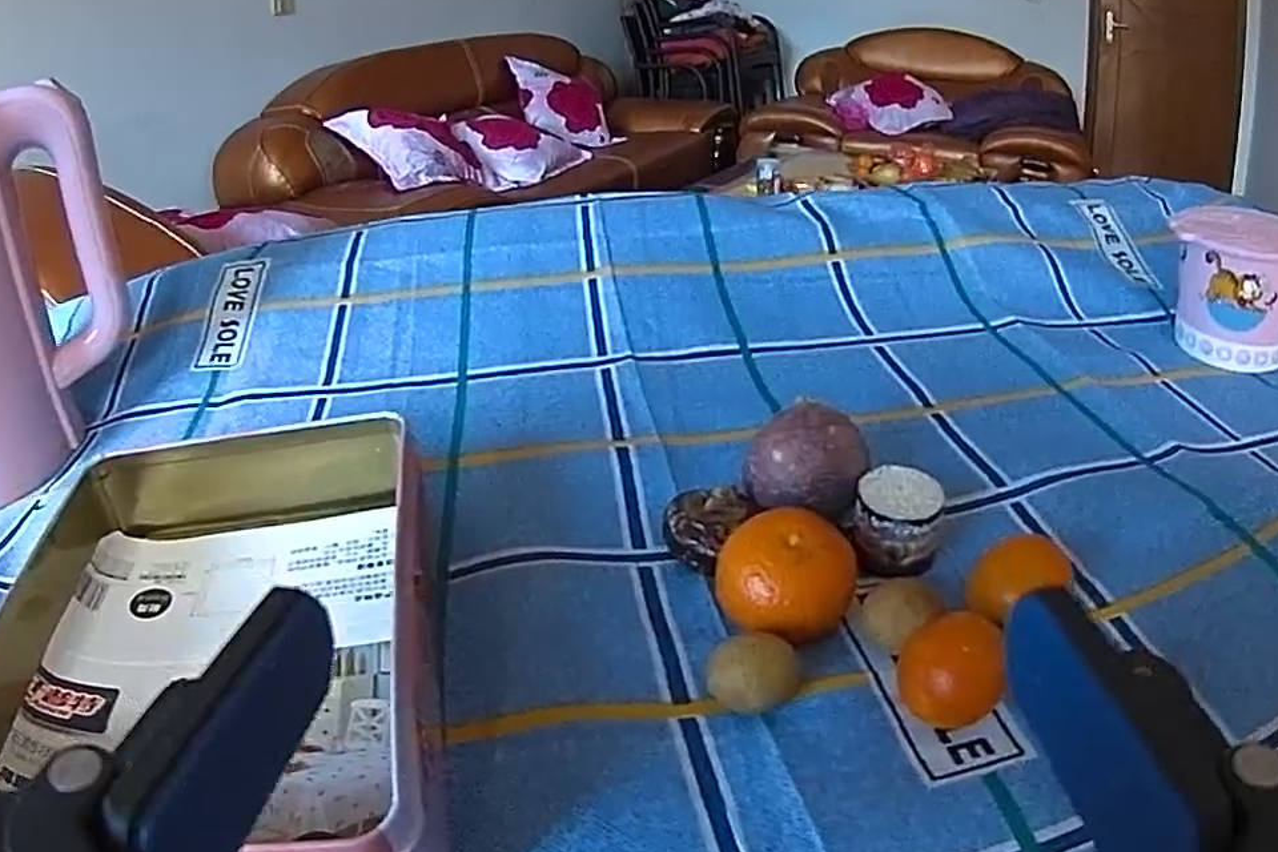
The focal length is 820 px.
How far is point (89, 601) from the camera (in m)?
0.256
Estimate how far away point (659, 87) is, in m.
4.002
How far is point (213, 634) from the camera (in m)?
0.256
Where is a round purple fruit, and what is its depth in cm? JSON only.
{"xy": [806, 461], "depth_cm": 29.3}
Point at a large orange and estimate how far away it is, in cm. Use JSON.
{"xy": [786, 571], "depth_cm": 24.6}
